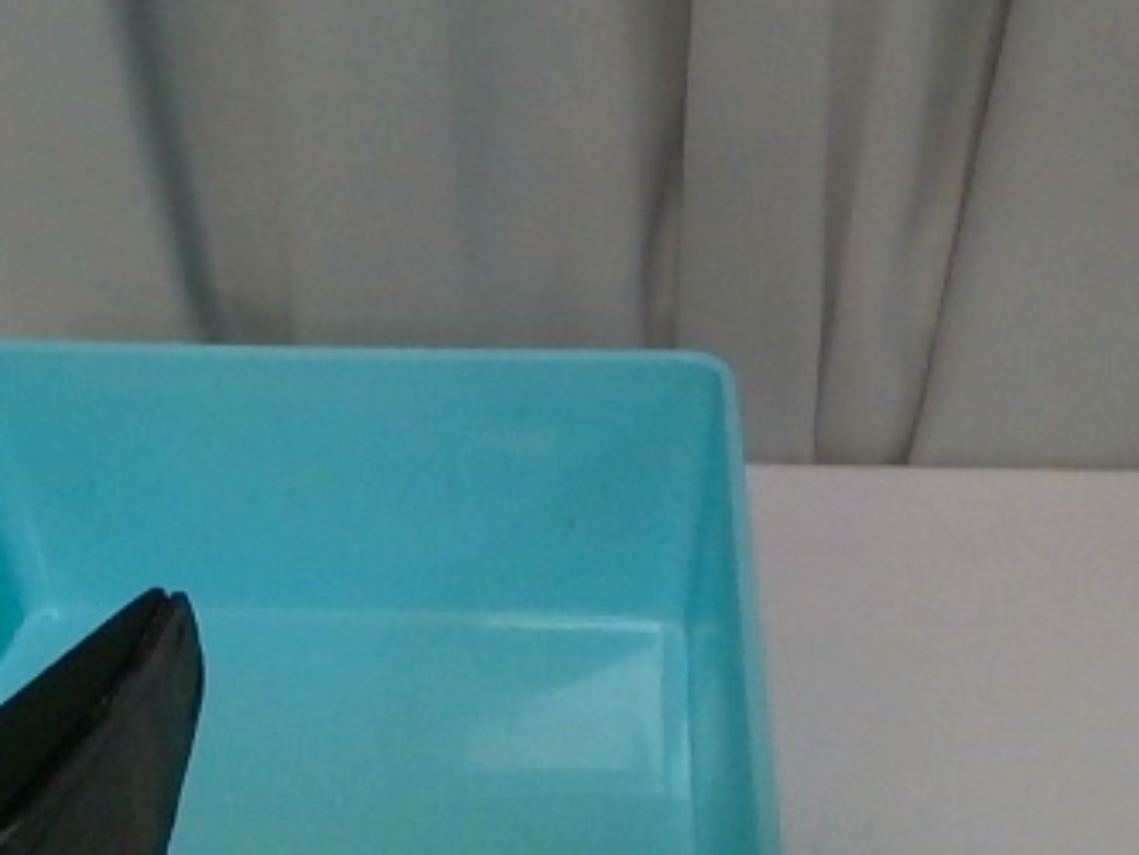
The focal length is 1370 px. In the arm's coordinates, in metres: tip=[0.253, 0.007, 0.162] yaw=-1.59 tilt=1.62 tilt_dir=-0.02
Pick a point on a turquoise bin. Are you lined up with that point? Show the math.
Turquoise bin: at (726, 497)
Going straight down, the gripper lands: below the image
Error right in the image: about 0.027 m
Error up in the image: about 0.225 m
Image right, in the arm's axes = (cos(yaw), sin(yaw)) = (cos(-1.59), sin(-1.59)) = (-0.019, -1.000)
Image up, in the arm's axes = (-sin(yaw), cos(yaw)) = (1.000, -0.019)
Move = error right * image right + error up * image up = 0.027 * (-0.019, -1.000) + 0.225 * (1.000, -0.019) = (0.224, -0.031) m
Goal = tip + move = (0.253, 0.007) + (0.224, -0.031) = (0.477, -0.024) m
Distance to move = sqrt(0.224^2 + (-0.031)^2) = 0.226 m
Lined up (within 0.02 m)? 0.226 >= 0.02, so no
